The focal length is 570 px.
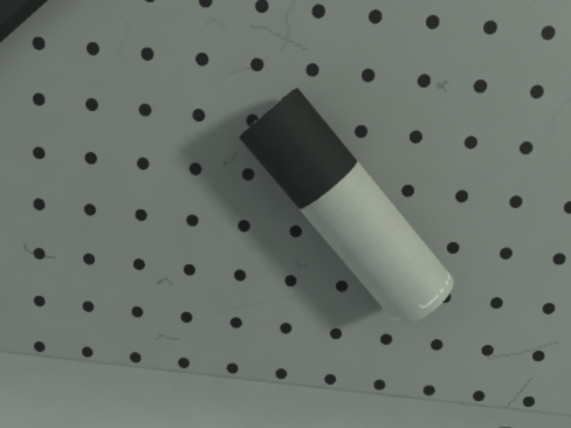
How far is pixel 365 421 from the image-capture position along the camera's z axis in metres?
0.902

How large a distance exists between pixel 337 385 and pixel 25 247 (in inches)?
4.27

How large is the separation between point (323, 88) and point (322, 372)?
0.089m

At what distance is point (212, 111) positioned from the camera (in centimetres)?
16.6

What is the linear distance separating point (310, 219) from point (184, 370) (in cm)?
7.0

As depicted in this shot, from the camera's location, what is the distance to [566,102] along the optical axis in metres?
0.161

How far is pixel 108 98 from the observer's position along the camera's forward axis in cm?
16.7

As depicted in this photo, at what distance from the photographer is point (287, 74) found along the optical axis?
0.535 ft

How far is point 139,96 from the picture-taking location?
167 millimetres

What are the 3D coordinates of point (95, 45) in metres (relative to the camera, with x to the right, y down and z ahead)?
(-0.055, -0.049, 0.164)

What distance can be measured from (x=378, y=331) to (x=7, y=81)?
135 mm

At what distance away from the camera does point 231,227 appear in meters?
0.174

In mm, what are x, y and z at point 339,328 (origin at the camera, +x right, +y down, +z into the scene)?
(17, 36, 179)

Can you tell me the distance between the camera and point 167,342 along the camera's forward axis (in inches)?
7.19
